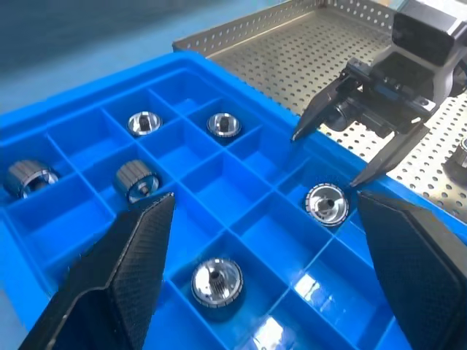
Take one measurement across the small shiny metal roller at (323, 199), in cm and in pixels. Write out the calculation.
Physical size: about 3.5 cm
Opposite edges: (312, 188), (344, 220)
Apparent size = sqrt((344 - 312)^2 + (220 - 188)^2) = 45 px
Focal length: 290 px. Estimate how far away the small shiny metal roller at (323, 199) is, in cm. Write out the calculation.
Depth = focal length * physical size / apparent size = 290 * 3.5 / 45 = 22.6 cm
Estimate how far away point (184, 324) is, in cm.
18.4
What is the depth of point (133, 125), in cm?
27.1
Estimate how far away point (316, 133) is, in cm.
24.2
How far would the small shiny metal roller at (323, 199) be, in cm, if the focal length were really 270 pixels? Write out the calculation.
Depth = focal length * physical size / apparent size = 270 * 3.5 / 45 = 21.0 cm
